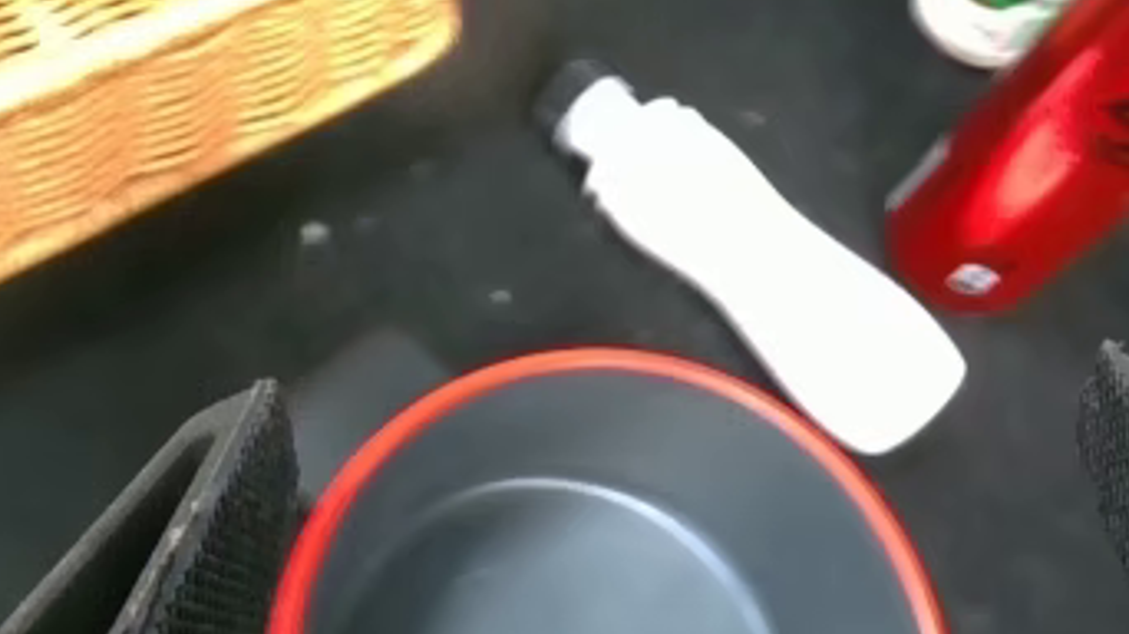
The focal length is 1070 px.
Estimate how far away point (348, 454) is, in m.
0.226
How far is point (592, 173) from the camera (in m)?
0.326
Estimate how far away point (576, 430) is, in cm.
27.5
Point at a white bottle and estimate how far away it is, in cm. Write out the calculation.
Location: (853, 345)
Opposite edges: (575, 77), (926, 421)
Size in pixels = sqrt((926 - 575)^2 + (421 - 77)^2) = 491 px
Physical size: about 14.6 cm
Depth = focal length * physical size / size in pixels = 1070 * 14.6 / 491 = 31.8 cm
